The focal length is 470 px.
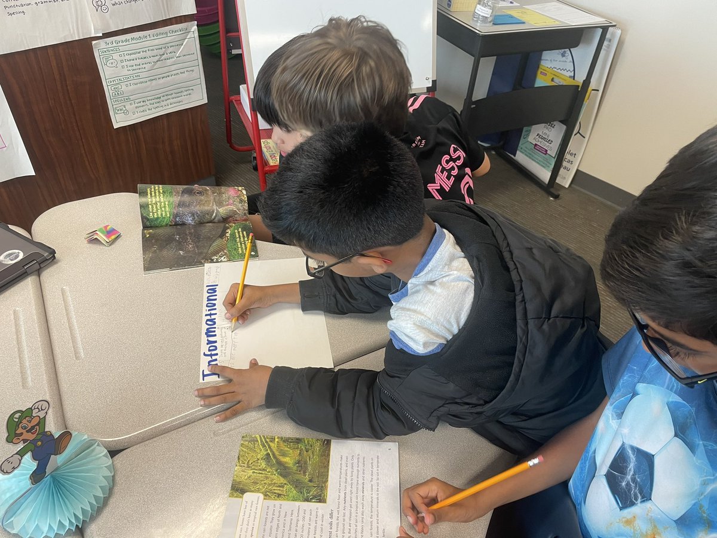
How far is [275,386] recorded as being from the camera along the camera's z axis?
0.79 m

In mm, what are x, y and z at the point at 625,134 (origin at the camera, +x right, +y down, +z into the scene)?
(1347, -680, 2373)

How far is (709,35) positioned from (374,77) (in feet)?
5.94

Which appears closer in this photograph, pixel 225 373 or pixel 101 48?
pixel 225 373

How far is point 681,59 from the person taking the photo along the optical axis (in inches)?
82.0

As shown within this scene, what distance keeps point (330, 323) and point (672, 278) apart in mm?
640

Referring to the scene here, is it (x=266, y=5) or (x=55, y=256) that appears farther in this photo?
(x=266, y=5)

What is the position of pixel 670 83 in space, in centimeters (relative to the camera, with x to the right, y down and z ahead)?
(143, -85, 215)

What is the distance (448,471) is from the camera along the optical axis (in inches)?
28.9

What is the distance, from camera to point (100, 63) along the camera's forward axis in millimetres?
1653

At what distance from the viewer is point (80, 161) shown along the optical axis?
71.5 inches

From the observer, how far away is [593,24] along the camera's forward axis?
2.13 metres

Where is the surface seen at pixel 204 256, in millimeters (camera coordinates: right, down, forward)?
(-351, -29, 1071)

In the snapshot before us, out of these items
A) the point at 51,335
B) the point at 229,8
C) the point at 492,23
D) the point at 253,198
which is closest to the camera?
the point at 51,335

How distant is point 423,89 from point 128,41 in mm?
1152

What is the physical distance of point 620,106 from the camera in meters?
2.35

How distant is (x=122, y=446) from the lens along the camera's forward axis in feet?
2.42

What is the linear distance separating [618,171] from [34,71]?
8.54ft

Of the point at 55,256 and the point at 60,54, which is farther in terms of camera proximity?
the point at 60,54

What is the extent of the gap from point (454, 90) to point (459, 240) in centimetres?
241

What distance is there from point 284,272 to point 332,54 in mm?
500

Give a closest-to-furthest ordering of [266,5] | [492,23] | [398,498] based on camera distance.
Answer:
[398,498] < [266,5] < [492,23]

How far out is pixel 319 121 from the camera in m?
1.08
